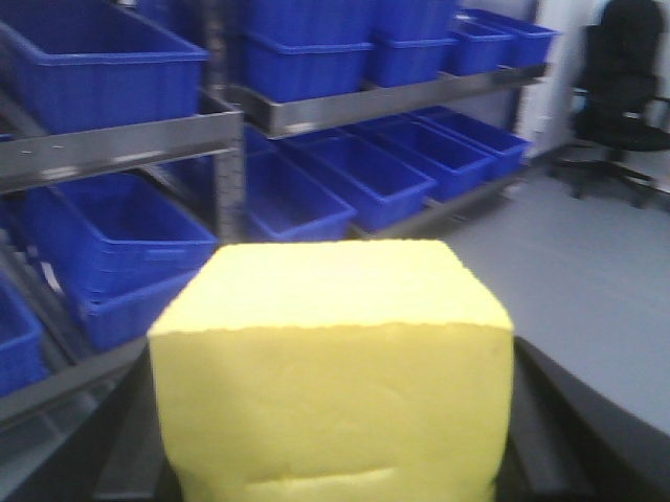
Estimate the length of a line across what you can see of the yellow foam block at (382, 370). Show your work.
True span ≈ 5.9 cm
Edge pixels: (152, 370), (513, 370)
Apparent span = 513 - 152 = 361 px
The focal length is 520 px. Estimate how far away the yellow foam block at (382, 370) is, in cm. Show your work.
Distance = focal length · true span / apparent span = 520 · 5.9 / 361 = 8.5 cm
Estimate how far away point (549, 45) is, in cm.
277.7
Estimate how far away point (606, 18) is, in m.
3.31
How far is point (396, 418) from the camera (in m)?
0.09
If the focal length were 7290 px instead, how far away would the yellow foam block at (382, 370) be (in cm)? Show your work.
Distance = focal length · true span / apparent span = 7290 · 5.9 / 361 = 119.1 cm
